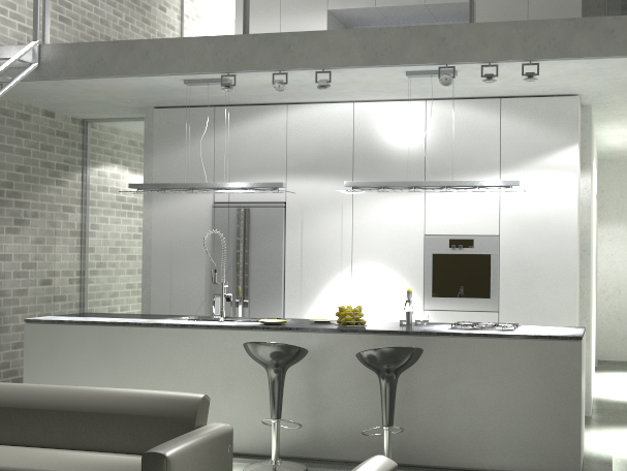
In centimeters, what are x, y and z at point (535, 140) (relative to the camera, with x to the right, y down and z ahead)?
(202, -86, 820)

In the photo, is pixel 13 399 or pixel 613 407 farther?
pixel 613 407

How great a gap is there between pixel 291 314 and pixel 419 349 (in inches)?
118

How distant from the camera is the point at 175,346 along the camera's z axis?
716 centimetres

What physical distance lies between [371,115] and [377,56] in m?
1.58

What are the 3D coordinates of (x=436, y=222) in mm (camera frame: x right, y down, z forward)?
(1144, -120, 8461)

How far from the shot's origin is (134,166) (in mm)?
10188

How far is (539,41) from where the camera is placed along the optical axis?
22.1 feet

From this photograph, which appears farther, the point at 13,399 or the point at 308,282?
the point at 308,282

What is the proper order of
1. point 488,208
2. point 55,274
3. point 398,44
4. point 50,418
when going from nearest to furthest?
point 50,418 → point 398,44 → point 488,208 → point 55,274

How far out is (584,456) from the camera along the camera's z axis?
6.89 metres

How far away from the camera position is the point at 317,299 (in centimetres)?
881

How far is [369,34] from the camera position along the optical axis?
23.5ft

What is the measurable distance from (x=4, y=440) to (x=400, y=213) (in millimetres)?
4249

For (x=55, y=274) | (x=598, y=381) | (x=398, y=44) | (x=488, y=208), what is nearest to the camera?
(x=398, y=44)

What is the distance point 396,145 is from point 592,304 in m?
3.00

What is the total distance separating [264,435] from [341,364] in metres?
0.81

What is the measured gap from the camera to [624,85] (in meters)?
7.63

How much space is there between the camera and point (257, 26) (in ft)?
37.3

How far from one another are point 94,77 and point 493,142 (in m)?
3.54

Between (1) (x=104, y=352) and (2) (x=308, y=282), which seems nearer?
(1) (x=104, y=352)

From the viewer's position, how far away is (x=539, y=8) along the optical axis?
10.3 meters

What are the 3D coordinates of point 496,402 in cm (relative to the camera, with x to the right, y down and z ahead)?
(129, 118, 638)
